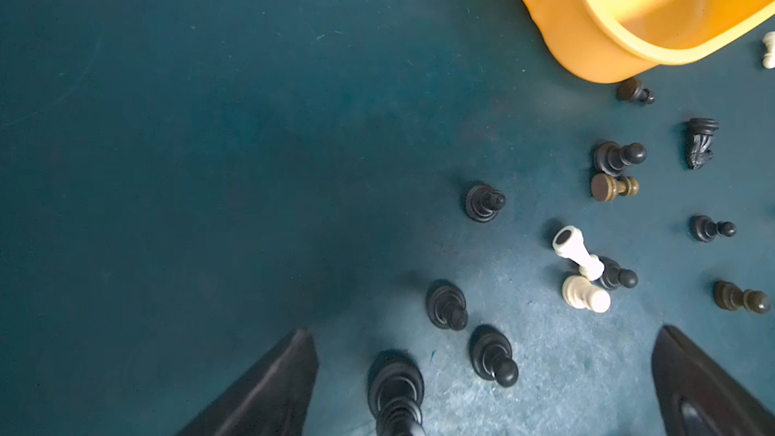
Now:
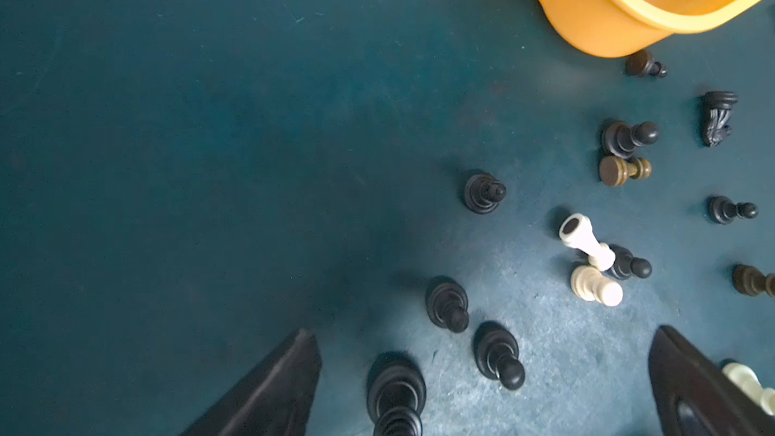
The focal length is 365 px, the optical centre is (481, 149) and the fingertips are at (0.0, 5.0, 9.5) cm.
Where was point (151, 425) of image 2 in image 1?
[159, 415]
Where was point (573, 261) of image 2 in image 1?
[565, 271]
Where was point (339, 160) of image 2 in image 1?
[350, 166]
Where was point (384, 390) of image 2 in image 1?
[385, 385]
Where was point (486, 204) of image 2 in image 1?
[486, 213]
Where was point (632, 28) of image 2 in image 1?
[622, 58]
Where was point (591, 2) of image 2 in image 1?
[586, 32]
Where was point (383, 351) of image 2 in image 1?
[384, 349]
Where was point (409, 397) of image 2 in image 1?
[409, 390]
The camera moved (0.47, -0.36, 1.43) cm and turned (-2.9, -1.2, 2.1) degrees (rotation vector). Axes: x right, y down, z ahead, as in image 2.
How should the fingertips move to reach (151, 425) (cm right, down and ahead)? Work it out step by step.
In image 1: (159, 415)
Lens distortion: small
Without the rotation = (159, 415) rotated by (2.9, 1.2, -2.1) degrees = (192, 394)
Parallax in x = 192 - 151 = 41 px
Pixels from centre = 192 - 481 = -289 px
Depth = (focal length × move right - pixels from centre × move ahead) / parallax = (365 × 0.47 - (-289) × 1.43) / 41 = (171.55 - (-413.27)) / 41 = 584.82 / 41 = 14.3 cm
Right of the camera ≈ -13.0 cm
Down from the camera ≈ 10.2 cm
From the fingertips = (right, down, depth) - fingertips = (-13.0, 10.2, 14.3) - (0.0, 5.0, 9.5) = (-13.0, 5.2, 4.8) cm
Between the fingers? no
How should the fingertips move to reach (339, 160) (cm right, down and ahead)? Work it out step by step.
In image 1: (350, 166)
Lens distortion: small
Without the rotation = (350, 166) rotated by (2.9, 1.2, -2.1) degrees = (359, 152)
Parallax in x = 359 - 339 = 20 px
Pixels from centre = 359 - 481 = -122 px
Depth = (focal length × move right - pixels from centre × move ahead) / parallax = (365 × 0.47 - (-122) × 1.43) / 20 = (171.55 - (-174.46)) / 20 = 346.01 / 20 = 17.3 cm
Right of the camera = (x - centre x) × depth / focal length = (339 - 481) × 17.3 / 365 = -6.7 cm
Down from the camera = (y - centre y) × depth / focal length = (160 - 149) × 17.3 / 365 = 0.5 cm
From the fingertips = (right, down, depth) - fingertips = (-6.7, 0.5, 17.3) - (0.0, 5.0, 9.5) = (-6.7, -4.5, 7.8) cm
Between the fingers? no
